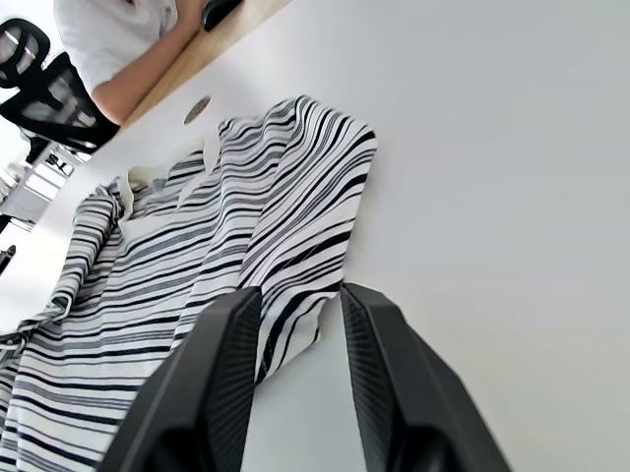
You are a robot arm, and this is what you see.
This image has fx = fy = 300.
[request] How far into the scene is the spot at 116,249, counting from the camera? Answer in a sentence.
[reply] Along the camera's viewing axis, the spot at 116,249 is 29.0 centimeters out.
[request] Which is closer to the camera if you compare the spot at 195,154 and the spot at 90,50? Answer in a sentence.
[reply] The spot at 195,154 and the spot at 90,50 differ in depth, and the closer of them is the spot at 195,154.
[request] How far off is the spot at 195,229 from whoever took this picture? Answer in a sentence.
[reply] Looking through the camera, the spot at 195,229 is about 22.7 centimeters away.
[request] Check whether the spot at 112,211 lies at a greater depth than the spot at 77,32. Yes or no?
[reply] no
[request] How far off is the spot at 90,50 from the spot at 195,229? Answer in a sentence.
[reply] The segment joining the spot at 195,229 and the spot at 90,50 has a length of 68.1 centimeters.
